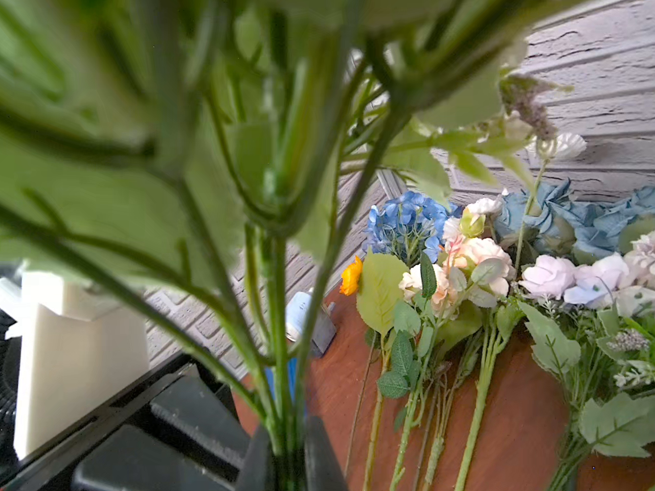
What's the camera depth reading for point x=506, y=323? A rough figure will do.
around 41 centimetres
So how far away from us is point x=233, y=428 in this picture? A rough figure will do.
around 11 centimetres
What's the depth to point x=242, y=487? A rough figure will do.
around 7 centimetres
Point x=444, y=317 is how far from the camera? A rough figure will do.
around 43 centimetres
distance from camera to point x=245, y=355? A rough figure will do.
around 8 centimetres
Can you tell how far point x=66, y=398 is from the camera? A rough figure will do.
around 11 centimetres
